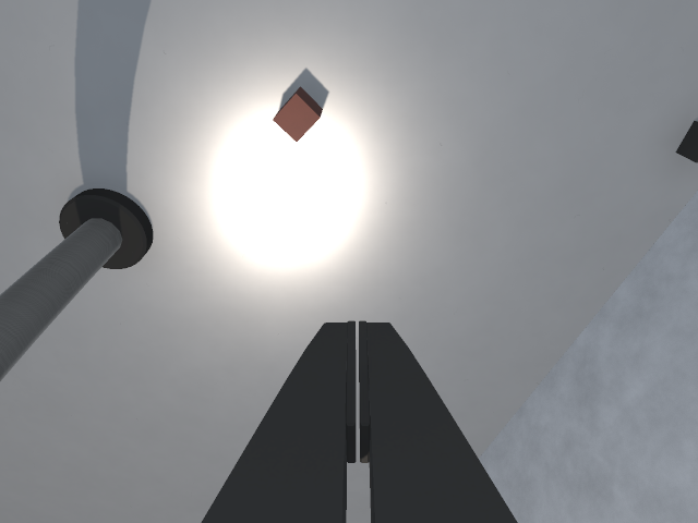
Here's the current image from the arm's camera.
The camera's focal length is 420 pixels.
Which one is the hand closer to, the block at 298,114 or the spot at pixel 693,80?
Answer: The block at 298,114.
In this image, is the spot at pixel 333,94 less than 20 centimetres from the tips of the fingers? Write 1 for yes and 0 for no.
Answer: 0
tcp to the spot at pixel 385,5 along the approach axis, how far
A rough figure will do.
Answer: 32 centimetres.
